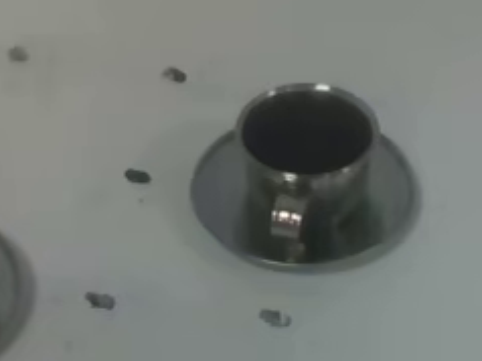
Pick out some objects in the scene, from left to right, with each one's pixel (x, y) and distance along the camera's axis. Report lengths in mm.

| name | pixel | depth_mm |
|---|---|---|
| metal saucer | [223, 201] | 511 |
| metal cup | [308, 149] | 496 |

